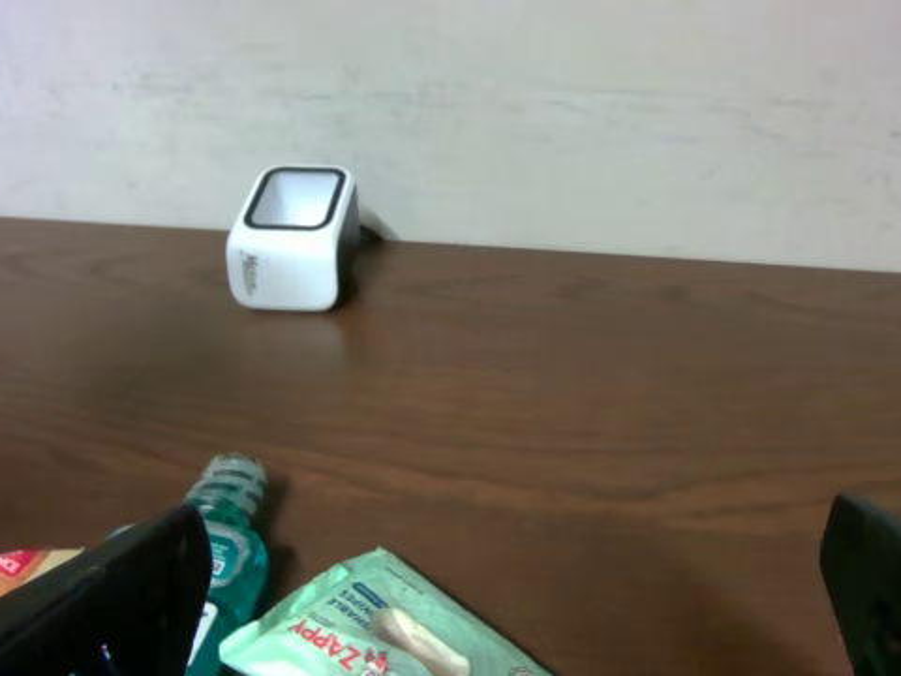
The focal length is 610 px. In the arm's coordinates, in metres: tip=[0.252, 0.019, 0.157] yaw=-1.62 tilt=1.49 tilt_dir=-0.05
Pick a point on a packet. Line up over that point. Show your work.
Packet: at (366, 622)
Going straight down, the gripper lands: below the image
Offset right in the image ≈ -0.052 m
Offset up in the image ≈ 0.080 m
Image right, in the arm's axes = (cos(yaw), sin(yaw)) = (cos(-1.62), sin(-1.62)) = (-0.049, -0.999)
Image up, in the arm's axes = (-sin(yaw), cos(yaw)) = (0.999, -0.049)
Move = offset right × image right + offset up × image up = -0.052 × (-0.049, -0.999) + 0.080 × (0.999, -0.049) = (0.082, 0.048) m
Goal = tip + move = (0.252, 0.019) + (0.082, 0.048) = (0.334, 0.067) m
Distance to move = √(0.082² + 0.048²) = 0.095 m
Lined up to begin with (within 0.02 m)? 0.095 ≥ 0.02, so no
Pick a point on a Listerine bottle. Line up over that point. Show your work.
Listerine bottle: at (224, 496)
Going straight down, the gripper lands: below the image
Offset right in the image ≈ -0.131 m
Offset up in the image ≈ 0.142 m
Image right, in the arm's axes = (cos(yaw), sin(yaw)) = (cos(-1.62), sin(-1.62)) = (-0.049, -0.999)
Image up, in the arm's axes = (-sin(yaw), cos(yaw)) = (0.999, -0.049)
Move = offset right × image right + offset up × image up = -0.131 × (-0.049, -0.999) + 0.142 × (0.999, -0.049) = (0.148, 0.124) m
Goal = tip + move = (0.252, 0.019) + (0.148, 0.124) = (0.400, 0.143) m
Distance to move = √(0.148² + 0.124²) = 0.193 m
Lined up to begin with (within 0.02 m)? 0.193 ≥ 0.02, so no
